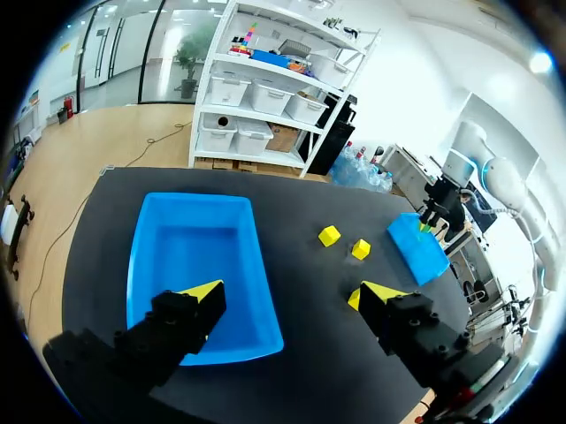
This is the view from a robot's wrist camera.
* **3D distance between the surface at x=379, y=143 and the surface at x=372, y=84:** 90.0 cm
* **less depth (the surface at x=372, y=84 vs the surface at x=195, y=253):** the surface at x=195, y=253
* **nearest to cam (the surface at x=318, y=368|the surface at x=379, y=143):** the surface at x=318, y=368
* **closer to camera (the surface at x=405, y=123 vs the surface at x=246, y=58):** the surface at x=246, y=58
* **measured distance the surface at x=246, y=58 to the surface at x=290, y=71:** 33.2 cm
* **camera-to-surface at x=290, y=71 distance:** 103.9 cm
